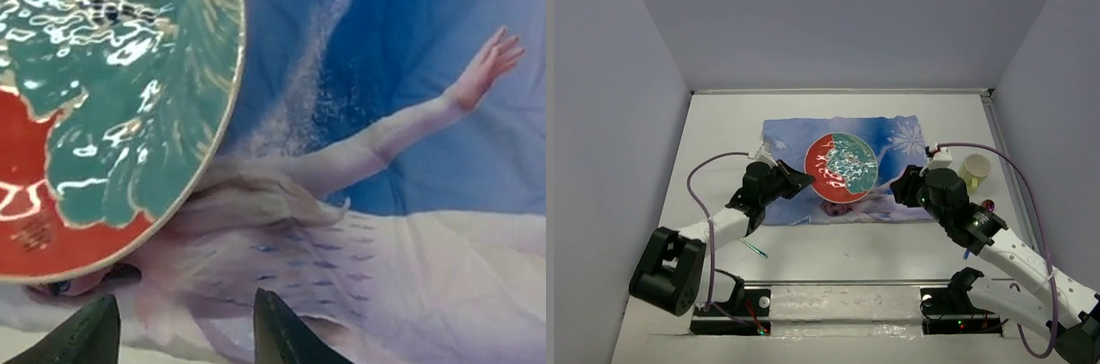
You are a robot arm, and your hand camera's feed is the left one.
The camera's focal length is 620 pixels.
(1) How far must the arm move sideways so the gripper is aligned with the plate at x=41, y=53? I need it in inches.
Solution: Just about 2.8 inches left.
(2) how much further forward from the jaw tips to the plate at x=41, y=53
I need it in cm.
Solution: 16.7 centimetres in the pointing direction.
